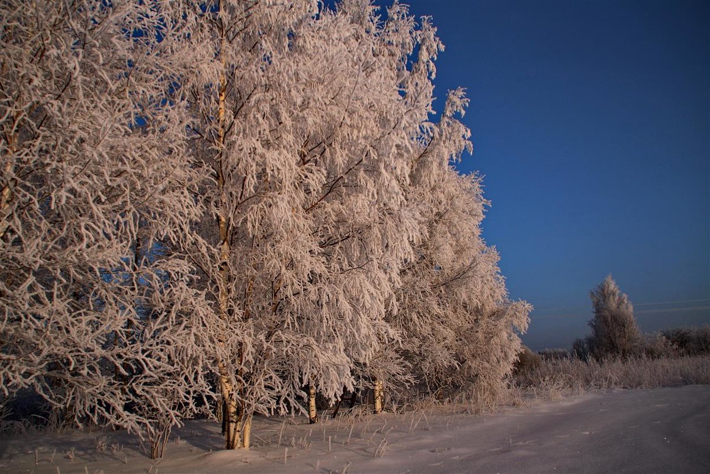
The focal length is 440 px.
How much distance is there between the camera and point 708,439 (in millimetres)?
4246

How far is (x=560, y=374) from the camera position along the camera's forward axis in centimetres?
1344

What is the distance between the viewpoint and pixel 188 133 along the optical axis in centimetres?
602

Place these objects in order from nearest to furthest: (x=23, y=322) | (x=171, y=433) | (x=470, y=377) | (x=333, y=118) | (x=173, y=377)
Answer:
(x=23, y=322) < (x=173, y=377) < (x=333, y=118) < (x=171, y=433) < (x=470, y=377)

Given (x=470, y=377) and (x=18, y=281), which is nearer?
(x=18, y=281)

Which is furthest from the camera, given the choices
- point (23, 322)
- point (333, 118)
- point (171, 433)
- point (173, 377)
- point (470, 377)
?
point (470, 377)

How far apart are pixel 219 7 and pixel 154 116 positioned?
208cm

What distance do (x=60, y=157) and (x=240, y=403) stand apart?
11.7 feet

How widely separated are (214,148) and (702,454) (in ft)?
19.6

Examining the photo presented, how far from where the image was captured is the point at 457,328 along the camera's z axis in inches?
416

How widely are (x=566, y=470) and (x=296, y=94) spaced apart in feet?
16.0

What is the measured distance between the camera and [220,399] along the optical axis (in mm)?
6633

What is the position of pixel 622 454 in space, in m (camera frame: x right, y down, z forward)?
(2.45, 1.99, 4.06)

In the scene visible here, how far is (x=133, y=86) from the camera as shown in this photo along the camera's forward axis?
485 centimetres

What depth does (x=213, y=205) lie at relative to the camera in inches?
219

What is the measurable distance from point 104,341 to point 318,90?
12.7 ft

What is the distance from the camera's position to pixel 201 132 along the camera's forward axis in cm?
603

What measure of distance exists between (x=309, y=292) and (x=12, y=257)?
305 cm

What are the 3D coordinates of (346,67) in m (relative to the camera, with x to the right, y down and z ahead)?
(-0.12, -2.36, 6.19)

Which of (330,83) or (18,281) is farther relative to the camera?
(330,83)

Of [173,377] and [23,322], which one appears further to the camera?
[173,377]

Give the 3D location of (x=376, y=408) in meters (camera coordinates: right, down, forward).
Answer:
(0.46, 3.60, 9.35)

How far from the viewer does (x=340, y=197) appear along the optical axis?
6551 mm
